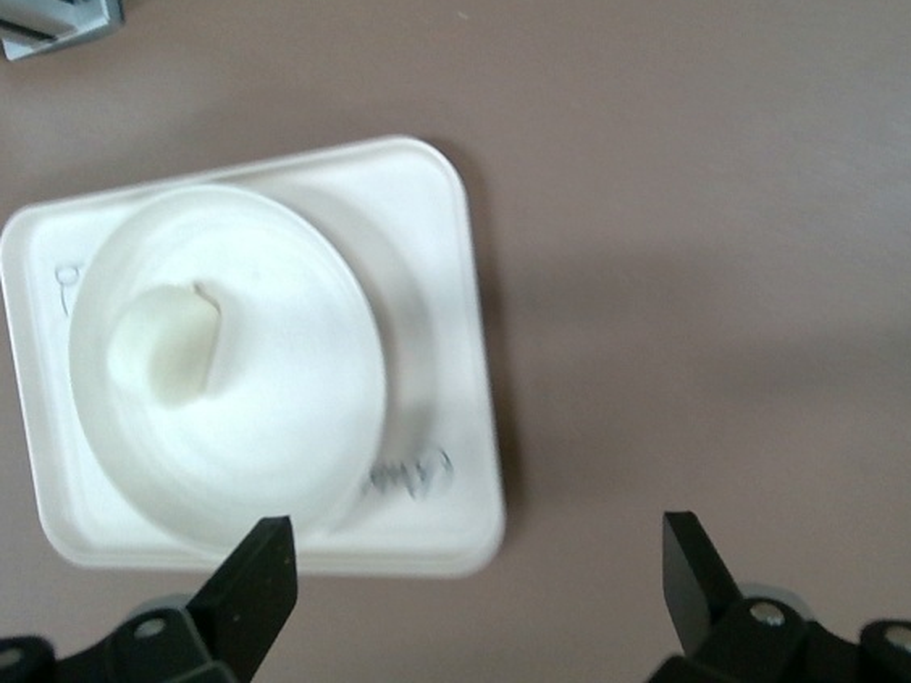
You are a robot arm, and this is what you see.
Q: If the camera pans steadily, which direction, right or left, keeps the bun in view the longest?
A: left
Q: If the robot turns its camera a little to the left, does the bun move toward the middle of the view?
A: yes
